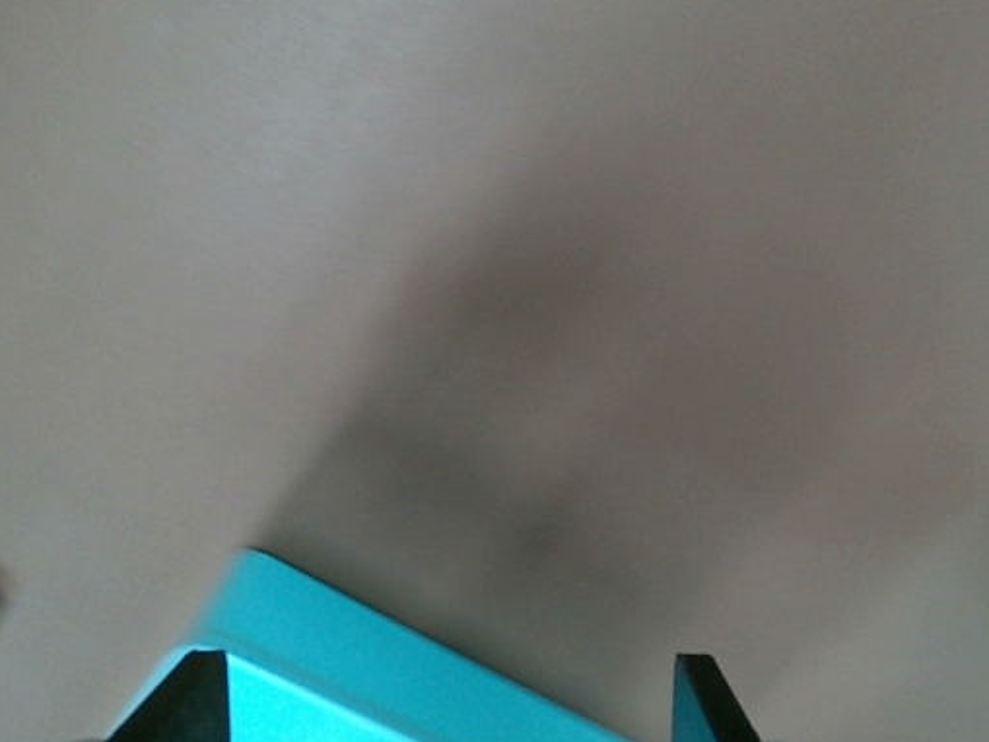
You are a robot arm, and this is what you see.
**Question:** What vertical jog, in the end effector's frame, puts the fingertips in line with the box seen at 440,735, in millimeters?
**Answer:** Down 119 mm

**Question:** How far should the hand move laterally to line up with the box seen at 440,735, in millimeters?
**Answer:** Left 19 mm

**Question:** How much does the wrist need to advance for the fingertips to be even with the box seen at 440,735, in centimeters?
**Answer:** Approximately 17.8 cm

